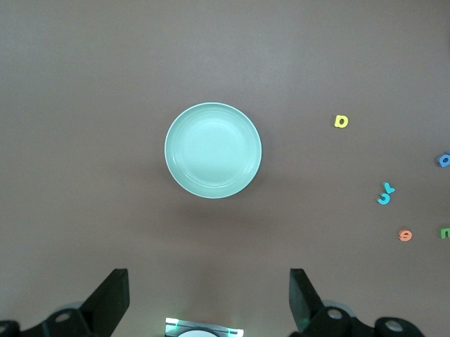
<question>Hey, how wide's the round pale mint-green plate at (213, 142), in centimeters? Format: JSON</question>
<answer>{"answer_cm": 19.7}</answer>
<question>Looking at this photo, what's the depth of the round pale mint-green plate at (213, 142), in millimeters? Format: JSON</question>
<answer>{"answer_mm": 567}</answer>
